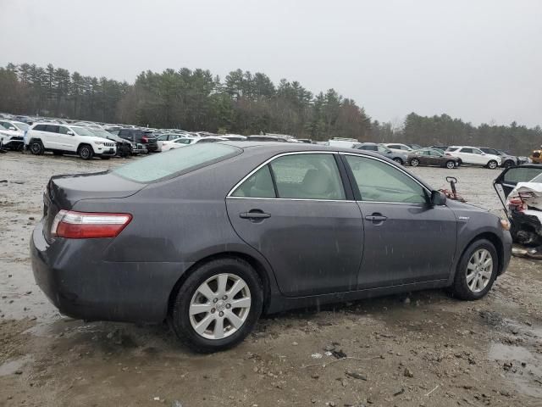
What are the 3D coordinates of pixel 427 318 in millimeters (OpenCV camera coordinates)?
(1504, 1104, 4262)

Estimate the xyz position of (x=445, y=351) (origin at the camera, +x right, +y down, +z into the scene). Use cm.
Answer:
(141, 120, 359)

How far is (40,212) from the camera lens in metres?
8.14

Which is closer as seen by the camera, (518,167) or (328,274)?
(328,274)

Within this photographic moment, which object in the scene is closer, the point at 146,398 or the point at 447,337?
the point at 146,398

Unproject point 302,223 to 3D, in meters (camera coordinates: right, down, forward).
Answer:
(0.25, 0.16, 3.53)

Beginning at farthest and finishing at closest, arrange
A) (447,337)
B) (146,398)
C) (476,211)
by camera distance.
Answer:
1. (476,211)
2. (447,337)
3. (146,398)

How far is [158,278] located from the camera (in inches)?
118

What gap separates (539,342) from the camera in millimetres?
3912

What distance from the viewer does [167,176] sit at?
131 inches

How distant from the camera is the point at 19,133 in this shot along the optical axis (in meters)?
23.2

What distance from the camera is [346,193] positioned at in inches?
153

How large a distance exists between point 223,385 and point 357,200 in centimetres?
191

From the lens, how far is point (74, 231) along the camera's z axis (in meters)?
2.88

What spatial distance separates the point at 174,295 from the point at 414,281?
2.33 metres

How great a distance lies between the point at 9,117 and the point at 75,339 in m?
56.9

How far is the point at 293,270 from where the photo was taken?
352 centimetres

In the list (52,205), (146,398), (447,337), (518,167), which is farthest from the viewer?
(518,167)

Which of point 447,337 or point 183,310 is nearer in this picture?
point 183,310

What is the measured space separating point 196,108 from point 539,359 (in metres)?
77.6

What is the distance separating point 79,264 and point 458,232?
3.52 meters

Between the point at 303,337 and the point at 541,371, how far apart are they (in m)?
1.84

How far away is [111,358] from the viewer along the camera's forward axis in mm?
3168
